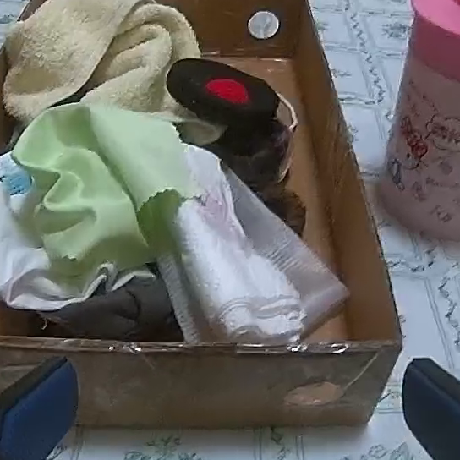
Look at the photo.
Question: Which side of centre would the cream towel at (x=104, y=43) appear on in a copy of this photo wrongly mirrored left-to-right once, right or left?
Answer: right

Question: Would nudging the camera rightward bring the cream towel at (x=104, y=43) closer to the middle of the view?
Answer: no

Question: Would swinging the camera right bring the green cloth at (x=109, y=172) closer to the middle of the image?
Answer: no

